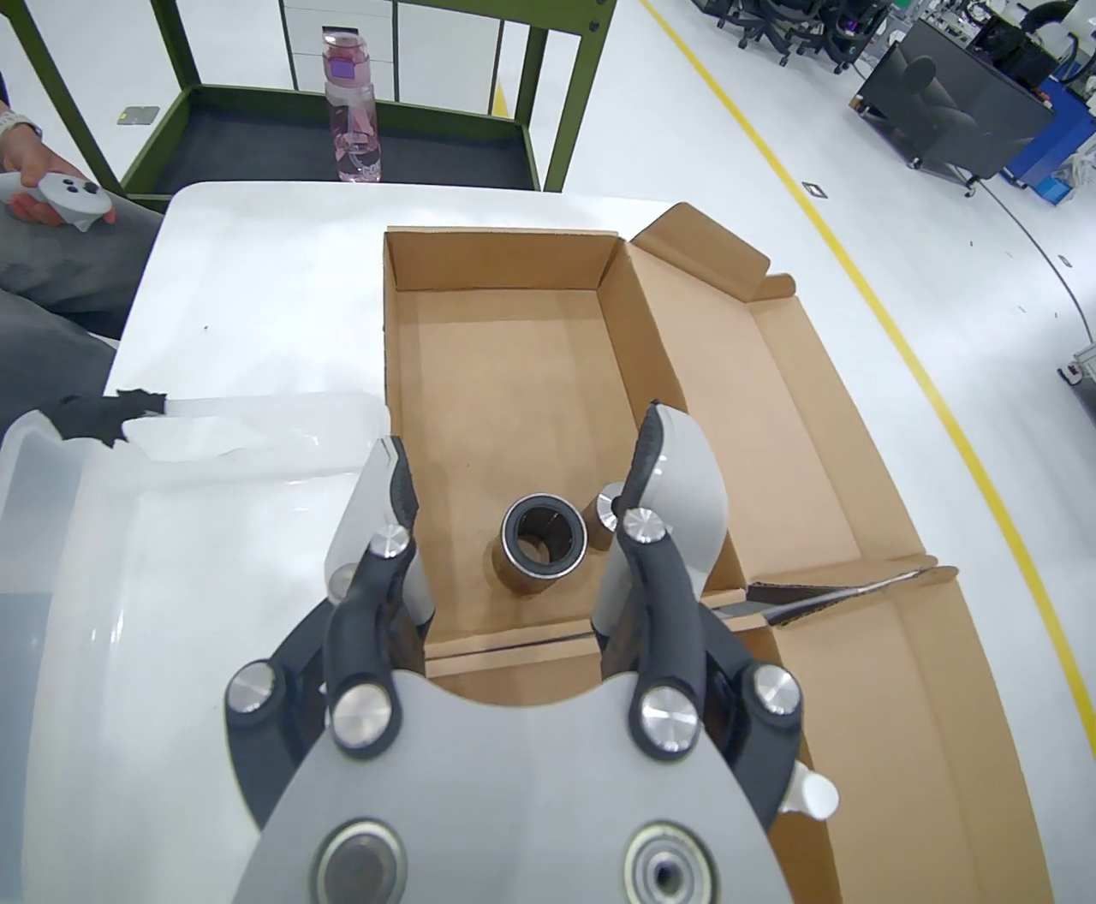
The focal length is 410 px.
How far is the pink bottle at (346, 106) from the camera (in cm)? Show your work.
Actual size ≈ 7.3 cm
Edge pixels: (329, 109), (375, 102)
Size in pixels = √((375 − 329)² + (109 − 102)²) = 47 px
Distance from the camera = focal length × actual size ÷ size in pixels = 410 × 7.3 ÷ 47 = 63.7 cm
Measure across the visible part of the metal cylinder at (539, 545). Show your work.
Actual size ≈ 4.9 cm
Edge pixels: (513, 504), (559, 577)
Size in pixels = √((559 − 513)² + (577 − 504)²) = 86 px
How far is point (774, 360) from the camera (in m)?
0.444
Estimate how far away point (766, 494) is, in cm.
30.3
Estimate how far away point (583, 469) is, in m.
0.335
